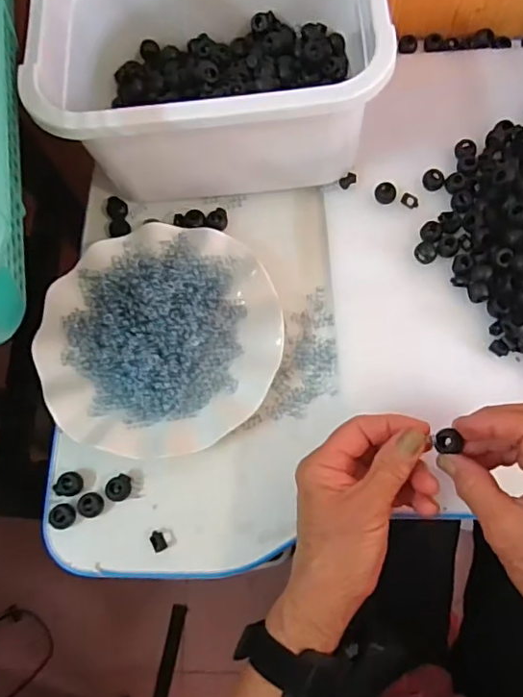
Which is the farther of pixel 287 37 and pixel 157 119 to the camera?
pixel 287 37

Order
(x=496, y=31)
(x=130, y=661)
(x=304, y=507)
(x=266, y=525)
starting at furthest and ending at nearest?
(x=130, y=661), (x=496, y=31), (x=266, y=525), (x=304, y=507)

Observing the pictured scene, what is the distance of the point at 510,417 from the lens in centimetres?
30.0

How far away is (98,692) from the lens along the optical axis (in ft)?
3.133

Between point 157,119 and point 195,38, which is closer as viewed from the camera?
point 157,119

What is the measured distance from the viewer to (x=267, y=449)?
0.407m

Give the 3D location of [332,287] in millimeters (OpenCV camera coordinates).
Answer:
(58, -49, 442)

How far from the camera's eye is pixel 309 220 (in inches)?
18.53

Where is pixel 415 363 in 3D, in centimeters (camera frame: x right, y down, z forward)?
(11.9, 1.2, 40.9)

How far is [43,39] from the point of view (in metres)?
0.405

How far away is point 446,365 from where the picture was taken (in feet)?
1.331

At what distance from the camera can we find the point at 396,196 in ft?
1.495

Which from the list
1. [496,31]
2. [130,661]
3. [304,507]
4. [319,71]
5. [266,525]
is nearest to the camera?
[304,507]

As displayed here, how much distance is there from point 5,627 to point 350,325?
0.895 meters

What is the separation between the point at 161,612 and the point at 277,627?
74.8cm

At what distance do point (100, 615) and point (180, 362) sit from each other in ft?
2.572

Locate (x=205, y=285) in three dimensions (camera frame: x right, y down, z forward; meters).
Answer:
(-0.043, -0.049, 0.432)

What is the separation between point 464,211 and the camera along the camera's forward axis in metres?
0.440

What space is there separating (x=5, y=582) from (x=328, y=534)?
0.941 m

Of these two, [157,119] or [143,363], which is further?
[143,363]

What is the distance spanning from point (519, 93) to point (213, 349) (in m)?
0.361

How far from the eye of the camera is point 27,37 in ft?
1.313

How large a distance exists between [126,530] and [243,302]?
0.191 meters
